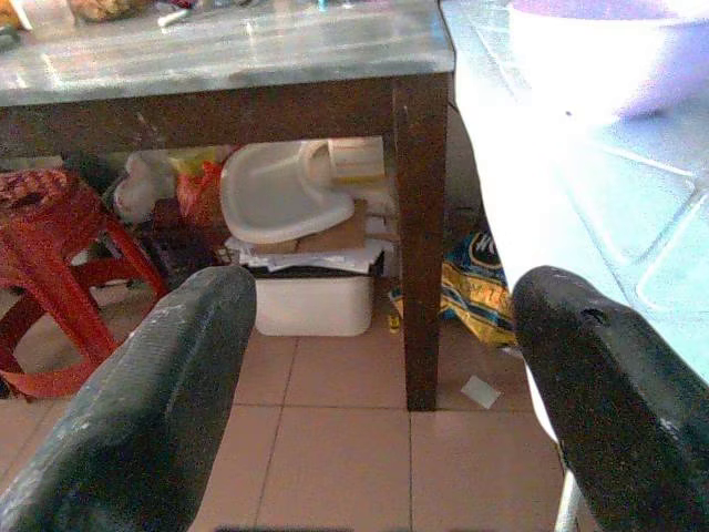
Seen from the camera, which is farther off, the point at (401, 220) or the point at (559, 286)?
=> the point at (401, 220)
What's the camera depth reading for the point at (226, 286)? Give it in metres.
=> 0.086 m
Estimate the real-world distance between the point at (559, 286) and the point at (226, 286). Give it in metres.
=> 0.064 m
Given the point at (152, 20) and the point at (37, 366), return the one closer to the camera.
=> the point at (152, 20)
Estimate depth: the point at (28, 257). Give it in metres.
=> 0.816 m
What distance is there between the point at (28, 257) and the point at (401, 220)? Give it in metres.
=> 0.690 m
